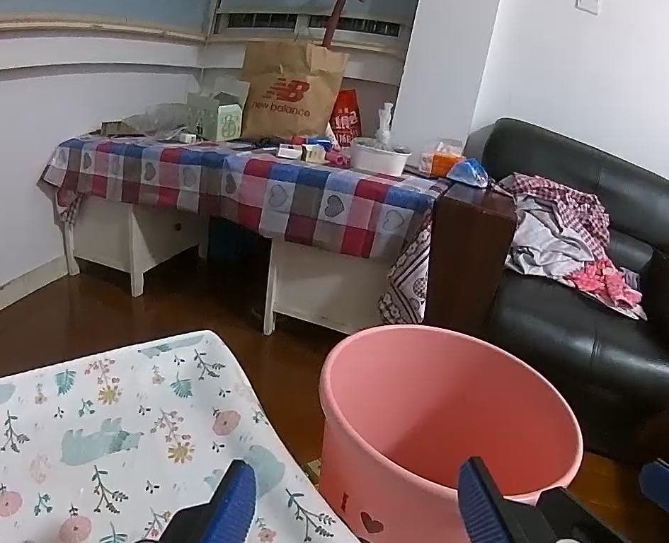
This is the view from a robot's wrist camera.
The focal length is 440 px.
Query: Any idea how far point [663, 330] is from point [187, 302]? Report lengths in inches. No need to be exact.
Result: 59
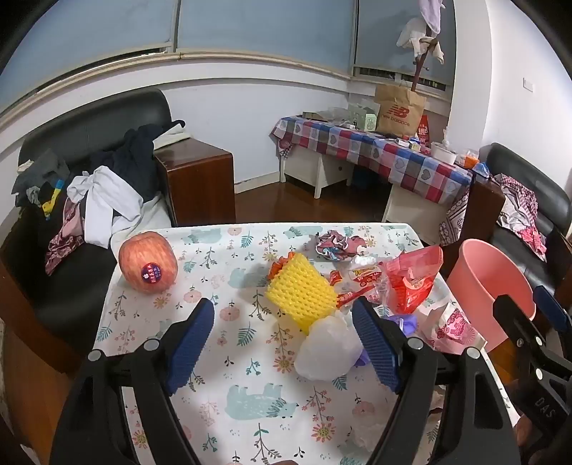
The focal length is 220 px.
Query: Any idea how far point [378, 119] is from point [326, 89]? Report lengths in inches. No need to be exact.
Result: 25
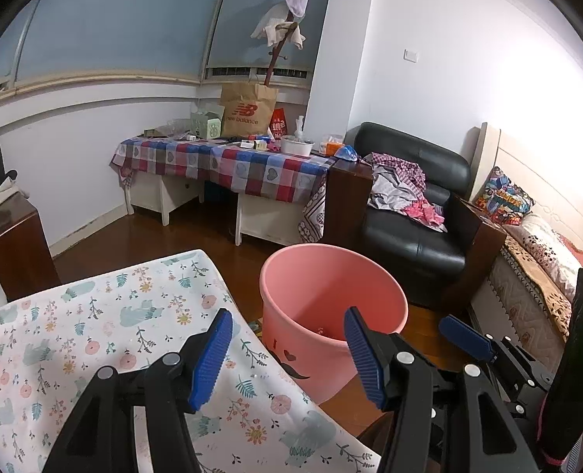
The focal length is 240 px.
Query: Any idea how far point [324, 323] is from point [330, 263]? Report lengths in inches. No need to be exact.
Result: 5
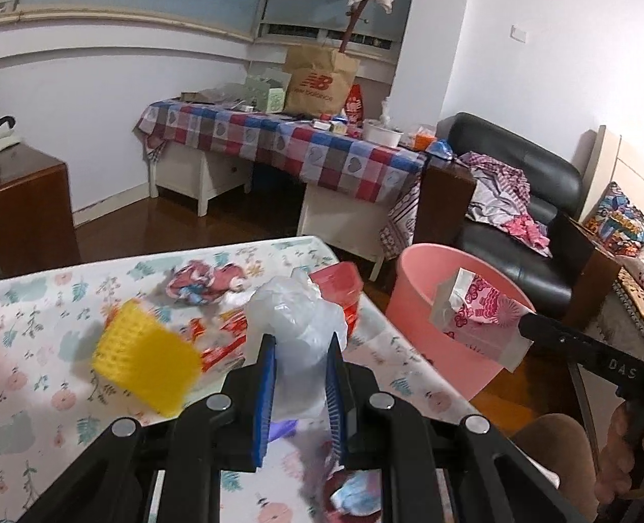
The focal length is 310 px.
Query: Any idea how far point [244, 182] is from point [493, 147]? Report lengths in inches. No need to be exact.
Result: 54
